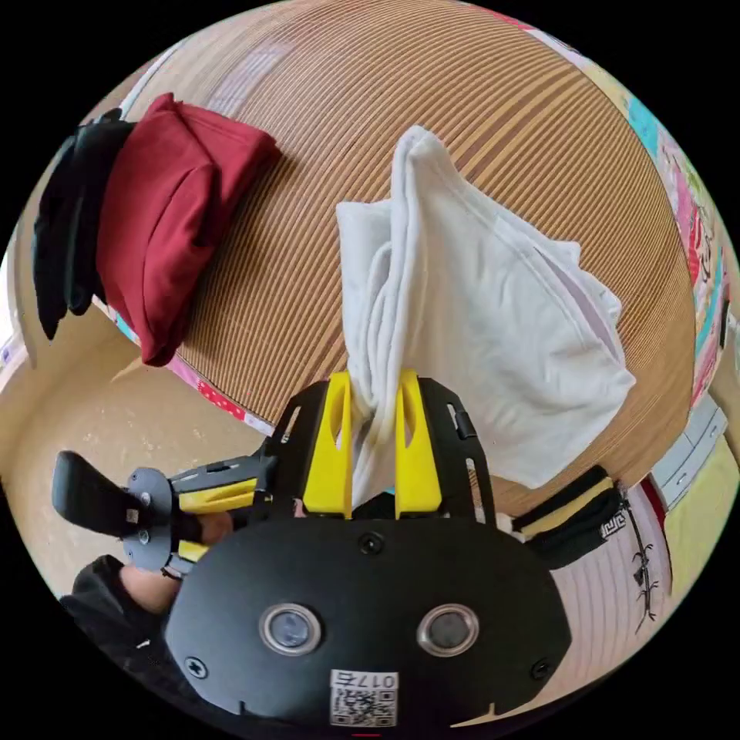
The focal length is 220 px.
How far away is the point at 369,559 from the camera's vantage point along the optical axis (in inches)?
1.61

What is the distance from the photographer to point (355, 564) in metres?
0.040
